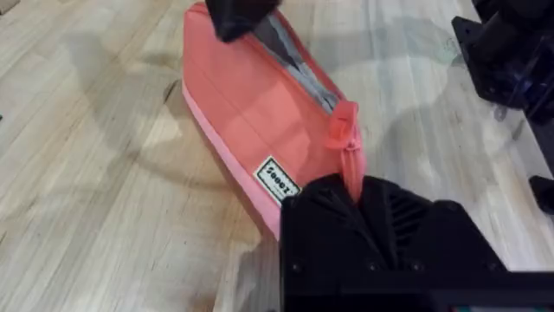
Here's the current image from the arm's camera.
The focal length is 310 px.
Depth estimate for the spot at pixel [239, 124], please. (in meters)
0.212
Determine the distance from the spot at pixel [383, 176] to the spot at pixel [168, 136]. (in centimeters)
20.9
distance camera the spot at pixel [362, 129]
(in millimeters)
346
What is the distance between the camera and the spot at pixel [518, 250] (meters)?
0.301
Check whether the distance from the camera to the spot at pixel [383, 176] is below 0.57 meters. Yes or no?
Yes
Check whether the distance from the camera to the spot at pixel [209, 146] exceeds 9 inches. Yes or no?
Yes
